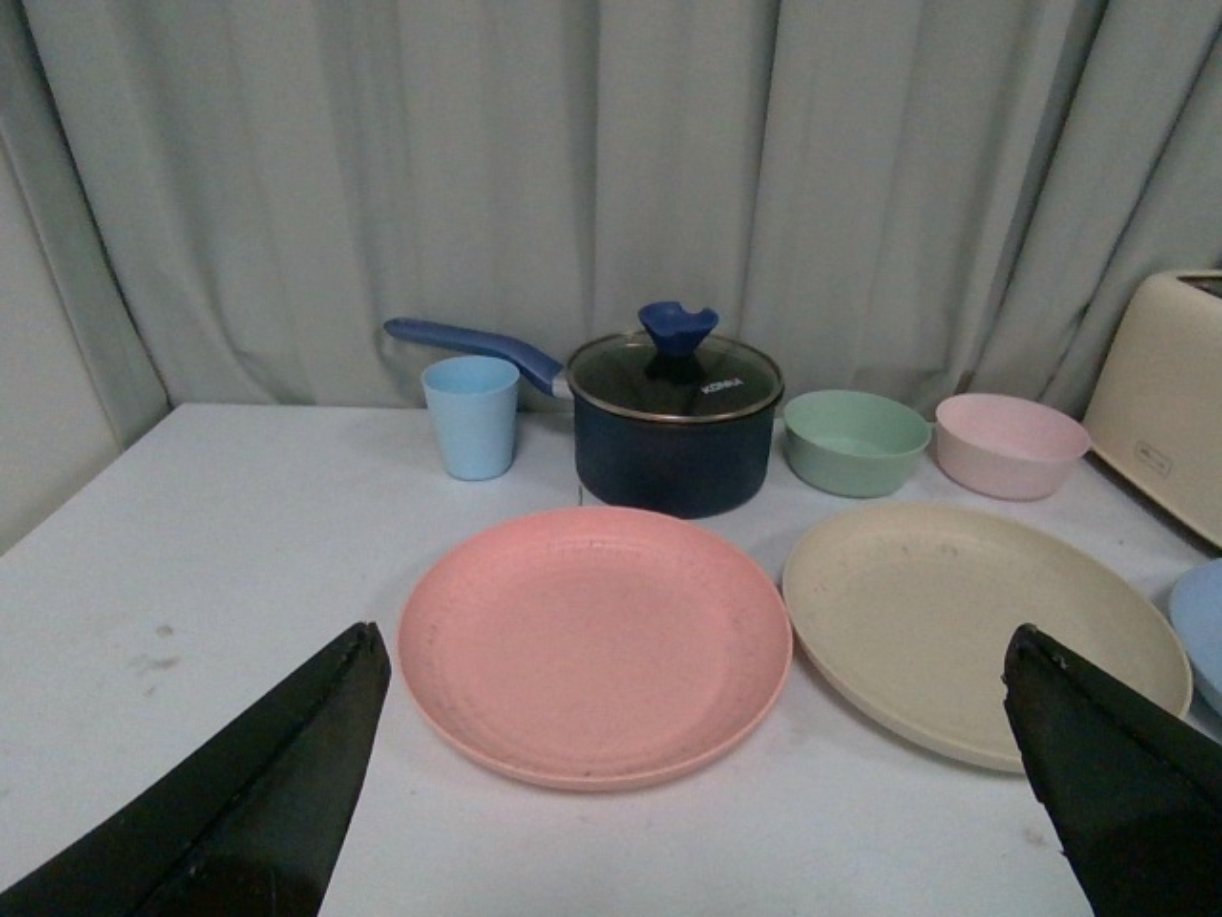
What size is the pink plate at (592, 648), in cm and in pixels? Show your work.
Physical size ≈ 22.2 cm
Opposite edges: (398, 649), (791, 649)
Size in the image = 791 - 398 = 393 px
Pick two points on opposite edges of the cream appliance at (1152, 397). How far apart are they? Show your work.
Physical size ≈ 18.2 cm
Opposite edges: (1152, 276), (1152, 497)
Size in the image = 497 - 276 = 221 px
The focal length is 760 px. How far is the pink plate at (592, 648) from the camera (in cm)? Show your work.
Depth = focal length × physical size / size in the image = 760 × 22.2 / 393 = 42.9 cm
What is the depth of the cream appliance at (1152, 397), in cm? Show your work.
Depth = focal length × physical size / size in the image = 760 × 18.2 / 221 = 62.6 cm
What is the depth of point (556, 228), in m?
0.620
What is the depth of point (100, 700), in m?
0.427
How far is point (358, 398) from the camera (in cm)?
73.0
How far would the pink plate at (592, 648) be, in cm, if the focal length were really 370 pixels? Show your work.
Depth = focal length × physical size / size in the image = 370 × 22.2 / 393 = 20.9 cm
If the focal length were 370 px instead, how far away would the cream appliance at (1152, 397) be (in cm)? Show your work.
Depth = focal length × physical size / size in the image = 370 × 18.2 / 221 = 30.5 cm
